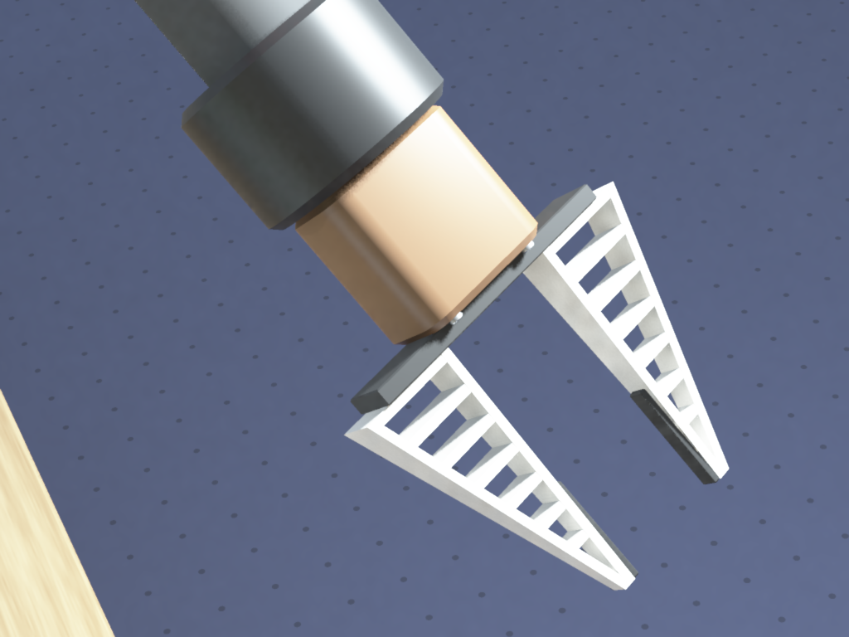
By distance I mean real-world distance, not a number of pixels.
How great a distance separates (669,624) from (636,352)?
97.2cm

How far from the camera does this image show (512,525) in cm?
52.6

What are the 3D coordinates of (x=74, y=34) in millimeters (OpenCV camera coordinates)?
(-482, -390, 2399)

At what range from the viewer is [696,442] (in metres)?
0.553

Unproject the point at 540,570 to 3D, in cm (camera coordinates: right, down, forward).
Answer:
(10.3, 22.3, 154.9)

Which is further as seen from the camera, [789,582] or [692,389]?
[789,582]

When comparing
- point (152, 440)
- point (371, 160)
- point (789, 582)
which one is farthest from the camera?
point (152, 440)

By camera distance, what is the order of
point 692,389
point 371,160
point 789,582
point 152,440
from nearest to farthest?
point 371,160 → point 692,389 → point 789,582 → point 152,440

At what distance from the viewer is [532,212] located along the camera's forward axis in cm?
197.3

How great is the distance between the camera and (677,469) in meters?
1.632

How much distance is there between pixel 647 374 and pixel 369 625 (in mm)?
1007

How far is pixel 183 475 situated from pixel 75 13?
3.242ft

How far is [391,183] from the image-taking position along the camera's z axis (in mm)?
509

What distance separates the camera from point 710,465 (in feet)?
1.818

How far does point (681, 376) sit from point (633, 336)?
1242 millimetres

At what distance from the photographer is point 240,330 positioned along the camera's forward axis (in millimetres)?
1855

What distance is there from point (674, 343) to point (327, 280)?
1369 mm

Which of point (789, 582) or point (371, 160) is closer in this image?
point (371, 160)

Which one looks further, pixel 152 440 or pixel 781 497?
pixel 152 440

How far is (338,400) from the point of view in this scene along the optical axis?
5.750 ft

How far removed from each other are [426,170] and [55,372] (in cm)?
137.3

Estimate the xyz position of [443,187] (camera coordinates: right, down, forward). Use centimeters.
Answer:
(0.6, -3.9, 51.6)

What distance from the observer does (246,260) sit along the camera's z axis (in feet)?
6.407
